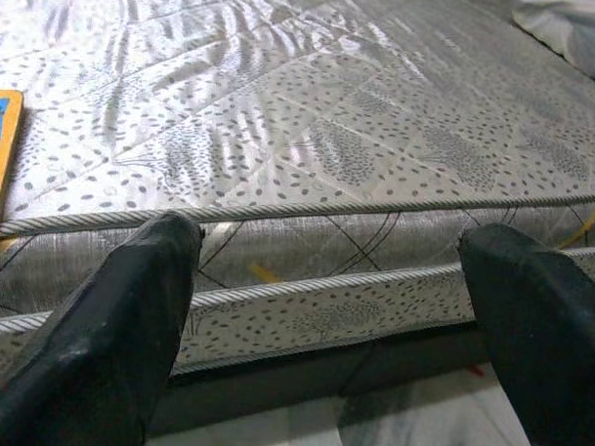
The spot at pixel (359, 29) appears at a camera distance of 26in.
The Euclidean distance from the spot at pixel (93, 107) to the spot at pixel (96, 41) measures 6in.
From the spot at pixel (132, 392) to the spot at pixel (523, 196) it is 18in.
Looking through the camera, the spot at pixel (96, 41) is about 18in away.
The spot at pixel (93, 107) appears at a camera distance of 15in.
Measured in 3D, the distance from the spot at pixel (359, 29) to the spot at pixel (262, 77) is 11in.
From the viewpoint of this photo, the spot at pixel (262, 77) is 19in away.
